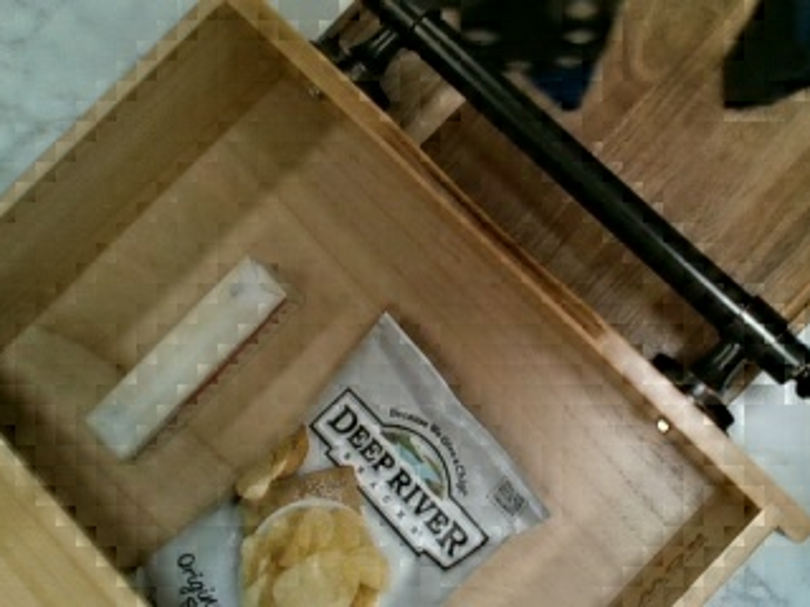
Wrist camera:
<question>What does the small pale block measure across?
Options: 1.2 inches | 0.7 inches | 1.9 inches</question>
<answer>1.2 inches</answer>
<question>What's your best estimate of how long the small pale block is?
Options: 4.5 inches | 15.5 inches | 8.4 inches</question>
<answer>4.5 inches</answer>
